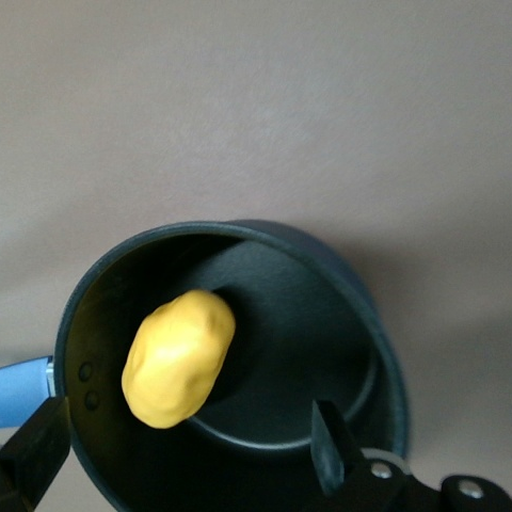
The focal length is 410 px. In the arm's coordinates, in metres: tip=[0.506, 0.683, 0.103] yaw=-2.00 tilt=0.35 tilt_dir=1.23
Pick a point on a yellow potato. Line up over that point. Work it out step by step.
Yellow potato: pixel (181, 341)
Going straight down, the gripper lands at: (253, 335)
Error right in the picture ≈ -0.022 m
Error up in the picture ≈ 0.013 m
Picture right, in the arm's axes = (cos(yaw), sin(yaw)) = (cos(-2.00), sin(-2.00)) = (-0.416, -0.909)
Picture up, in the arm's axes = (-sin(yaw), cos(yaw)) = (0.909, -0.416)
Move = error right · picture right + error up · picture up = -0.022 · (-0.416, -0.909) + 0.013 · (0.909, -0.416) = (0.021, 0.015) m
Target = tip + move = (0.506, 0.683) + (0.021, 0.015) = (0.527, 0.698) m
Length of the move = √(0.021² + 0.015²) = 0.026 m
Lined up before the move (within 0.02 m)? 0.026 ≥ 0.02, so no
